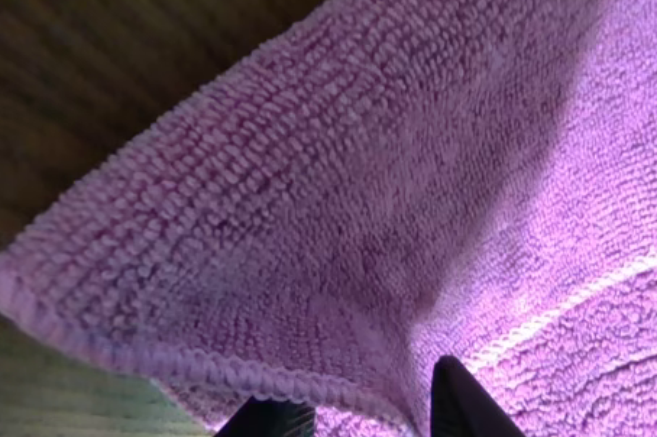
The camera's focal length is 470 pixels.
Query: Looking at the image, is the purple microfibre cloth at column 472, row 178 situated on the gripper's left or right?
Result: Right
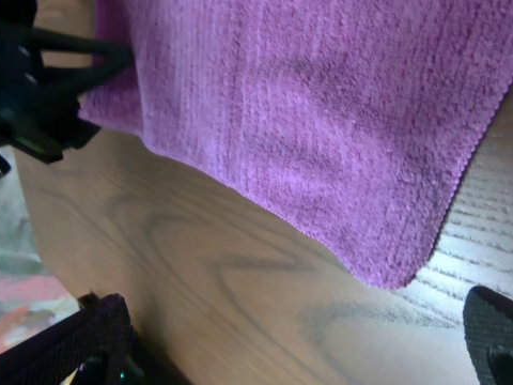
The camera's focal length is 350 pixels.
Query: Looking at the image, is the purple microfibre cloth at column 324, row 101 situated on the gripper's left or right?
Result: Right
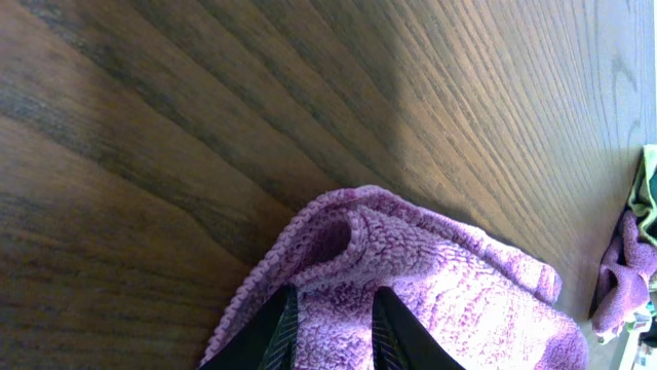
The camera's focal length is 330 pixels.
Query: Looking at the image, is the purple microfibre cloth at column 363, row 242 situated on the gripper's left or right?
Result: Right
